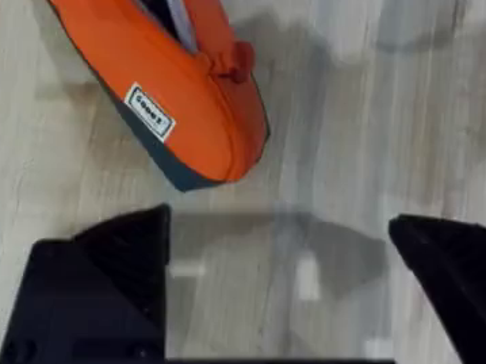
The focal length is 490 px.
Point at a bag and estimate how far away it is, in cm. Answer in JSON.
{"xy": [163, 62], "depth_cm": 27.4}
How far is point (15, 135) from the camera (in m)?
0.352
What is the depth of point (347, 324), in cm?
32.5
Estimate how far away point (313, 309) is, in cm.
32.7
